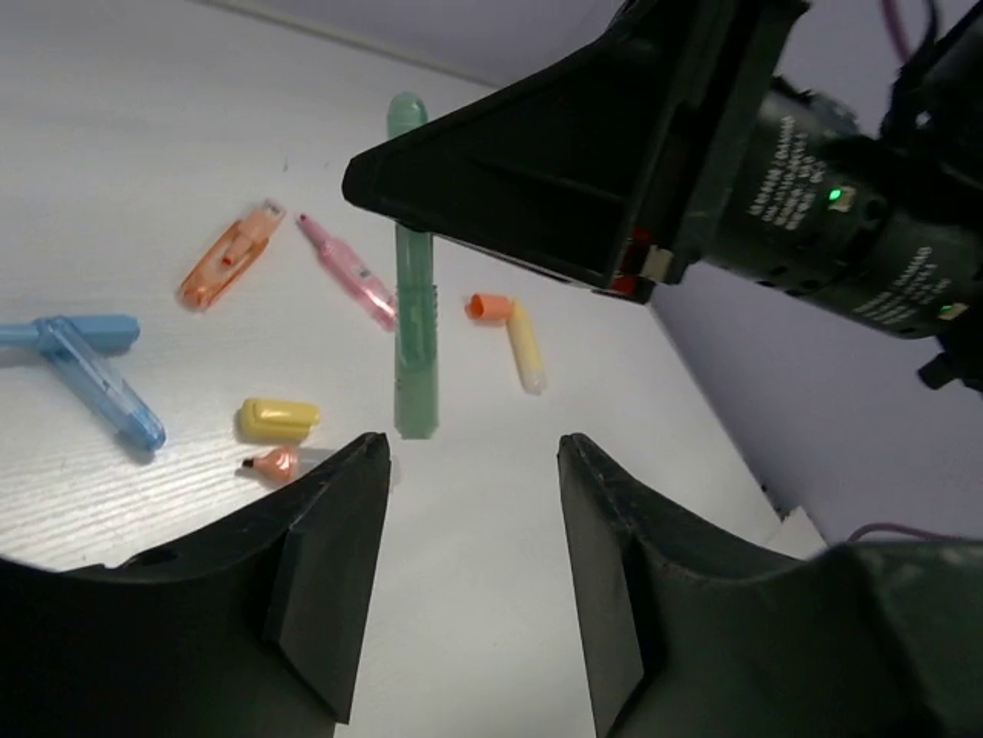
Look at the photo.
[request] If this photo were mirrored side-to-side, on which side of centre would the yellow cap seen at (277, 418) be: left or right?
[reply] right
[request] Of the two upright gridlines in a rule-of-thirds overlay, which one, left or right, is closer to the yellow cap seen at (277, 418)?
[reply] left
